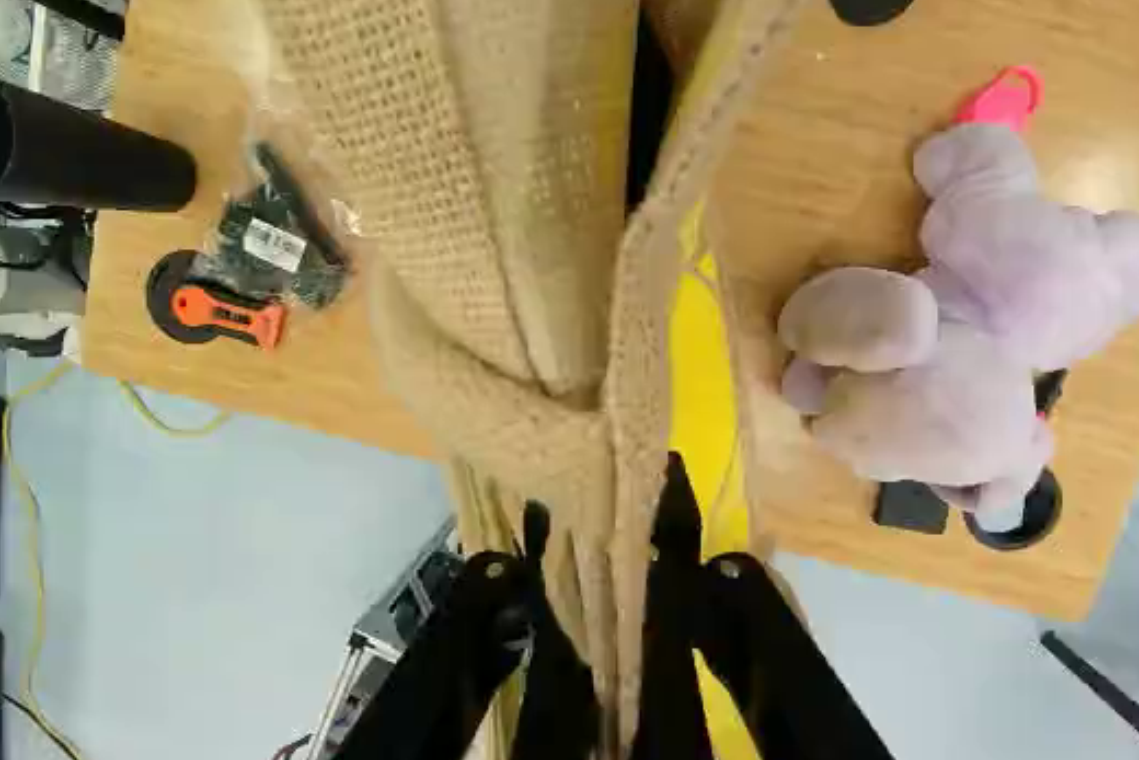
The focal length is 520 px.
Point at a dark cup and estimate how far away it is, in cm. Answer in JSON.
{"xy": [66, 158], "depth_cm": 38.0}
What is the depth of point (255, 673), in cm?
136.0
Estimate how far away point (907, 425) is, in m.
0.34
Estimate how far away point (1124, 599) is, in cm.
122.5
